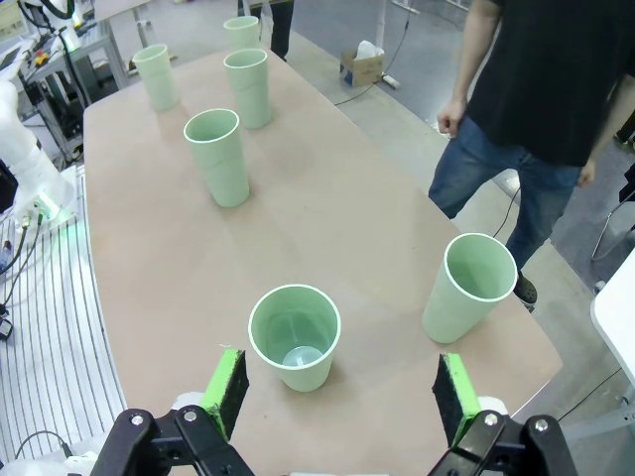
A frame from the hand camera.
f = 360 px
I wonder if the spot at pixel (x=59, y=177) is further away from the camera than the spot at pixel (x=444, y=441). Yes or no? Yes.
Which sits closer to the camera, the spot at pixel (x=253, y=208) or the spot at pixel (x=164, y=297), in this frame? The spot at pixel (x=164, y=297).
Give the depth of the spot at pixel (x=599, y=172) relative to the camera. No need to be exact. Approximately 203 cm.
